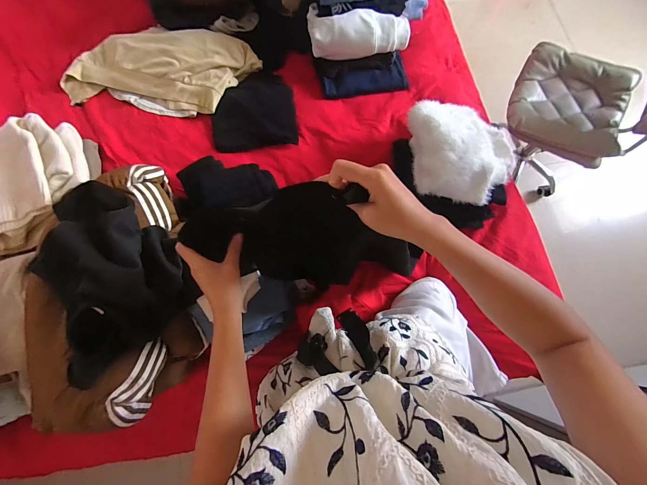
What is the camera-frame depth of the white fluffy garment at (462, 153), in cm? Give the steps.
Edge pixels: (409, 147), (515, 147)
True size parallel to the image plane ≈ 28.3 cm
Size in the image = 515 - 409 = 106 px
Focal length ≈ 300 px
Distance from the camera = focal length × true size / size in the image = 300 × 28.3 / 106 = 80.1 cm
